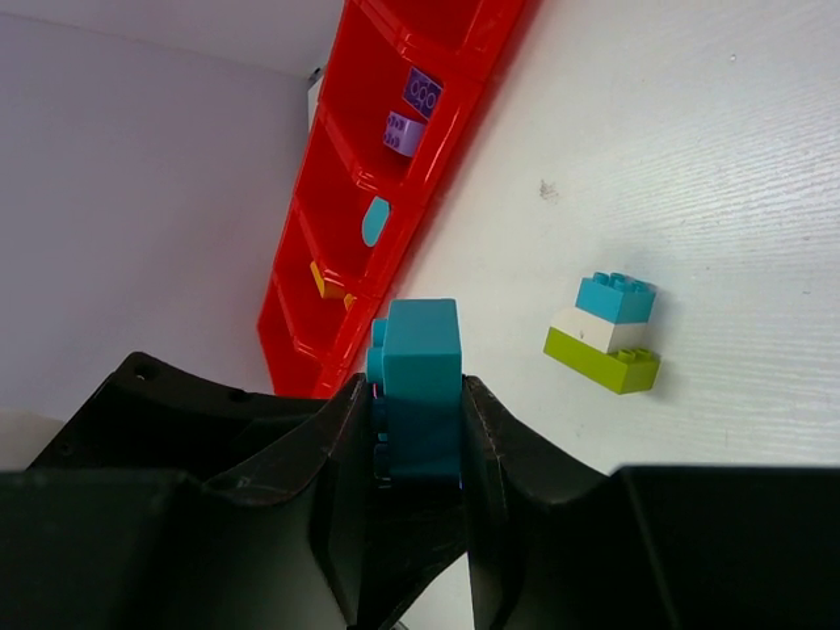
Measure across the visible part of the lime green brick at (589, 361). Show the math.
Real span ≈ 7.0 cm
Edge pixels: (543, 351), (655, 377)
Span in pixels = √((655 − 543)² + (377 − 351)²) = 115 px
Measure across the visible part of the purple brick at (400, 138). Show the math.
Real span ≈ 3.0 cm
Edge pixels: (396, 151), (407, 120)
Span in pixels = √((407 − 396)² + (151 − 120)²) = 33 px
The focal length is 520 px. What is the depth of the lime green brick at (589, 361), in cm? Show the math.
Distance from the camera = focal length × real span / span in pixels = 520 × 7.0 / 115 = 31.7 cm
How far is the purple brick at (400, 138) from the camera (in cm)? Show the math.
Distance from the camera = focal length × real span / span in pixels = 520 × 3.0 / 33 = 47.3 cm
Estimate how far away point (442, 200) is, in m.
0.496
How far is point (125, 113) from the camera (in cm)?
69.5
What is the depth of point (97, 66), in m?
0.679
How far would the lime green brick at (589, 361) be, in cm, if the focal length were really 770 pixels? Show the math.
Distance from the camera = focal length × real span / span in pixels = 770 × 7.0 / 115 = 46.9 cm
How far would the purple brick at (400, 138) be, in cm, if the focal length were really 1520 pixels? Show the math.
Distance from the camera = focal length × real span / span in pixels = 1520 × 3.0 / 33 = 138.2 cm
